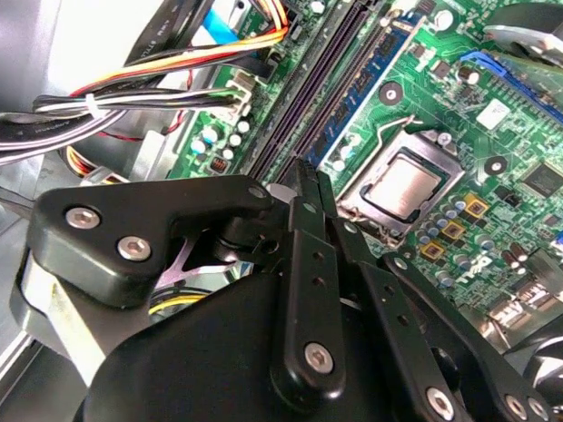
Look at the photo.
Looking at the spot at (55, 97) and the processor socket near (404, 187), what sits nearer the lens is the spot at (55, 97).
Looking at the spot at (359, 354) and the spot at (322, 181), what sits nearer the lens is the spot at (359, 354).
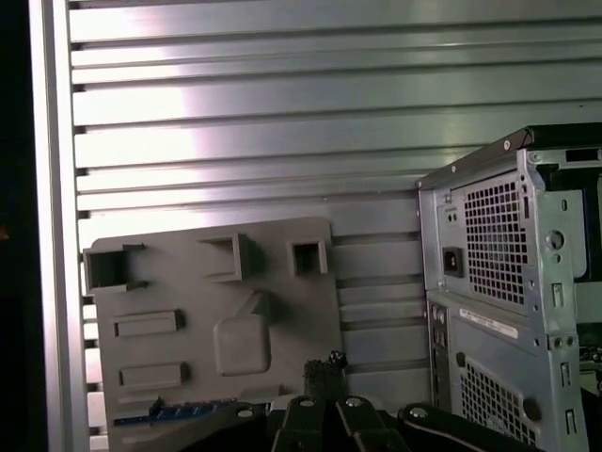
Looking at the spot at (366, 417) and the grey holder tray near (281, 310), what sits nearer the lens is the spot at (366, 417).
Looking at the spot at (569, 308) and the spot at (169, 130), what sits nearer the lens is the spot at (569, 308).
